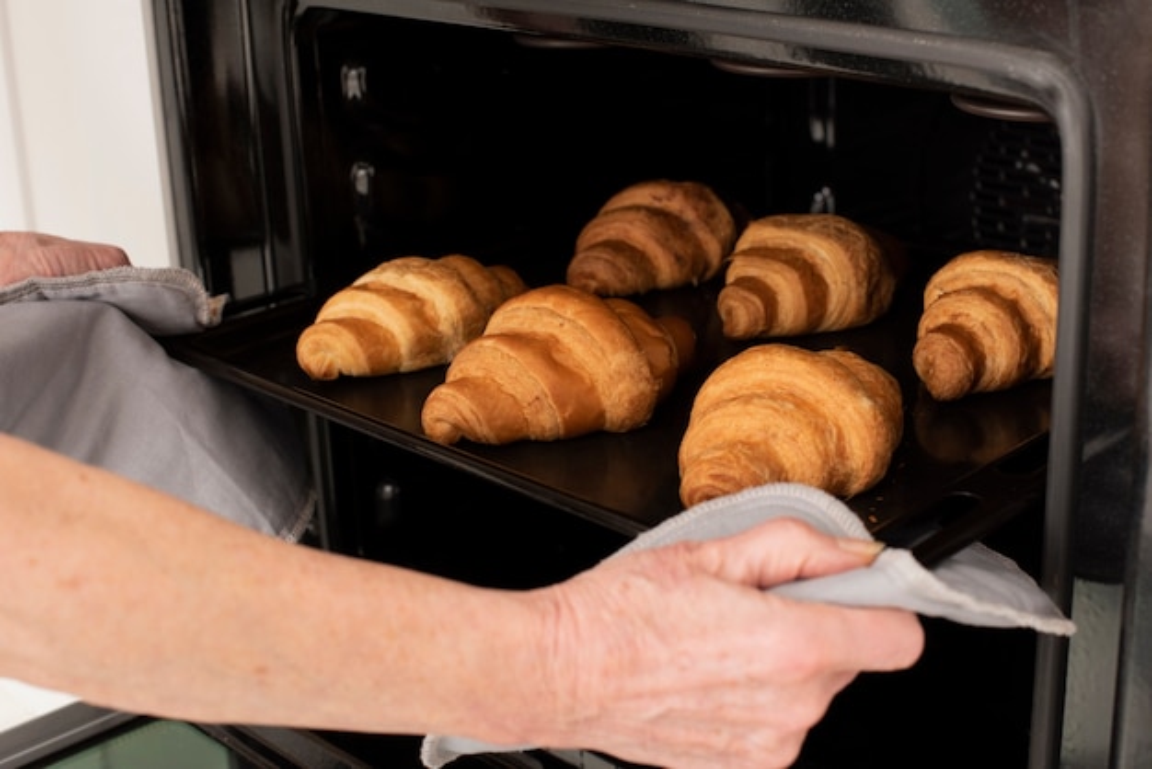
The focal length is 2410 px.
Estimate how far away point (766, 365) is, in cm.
106.9
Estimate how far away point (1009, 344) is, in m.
1.125
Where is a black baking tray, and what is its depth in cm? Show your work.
Location: (639, 462)
Endpoints: (175, 352), (1044, 462)
Apparent span = sqrt((1044 - 175)**2 + (462 - 352)**2) = 876 px
Actual span ~ 40.1 cm
Distance = focal length * actual span / apparent span = 2410 * 40.1 / 876 = 110.3 cm
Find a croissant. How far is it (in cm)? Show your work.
Location: (558, 370)
Endpoints: (424, 405), (694, 335)
Apparent span = sqrt((694 - 424)**2 + (405 - 335)**2) = 279 px
Actual span ~ 13.1 cm
Distance = focal length * actual span / apparent span = 2410 * 13.1 / 279 = 113.2 cm
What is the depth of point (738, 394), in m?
1.069
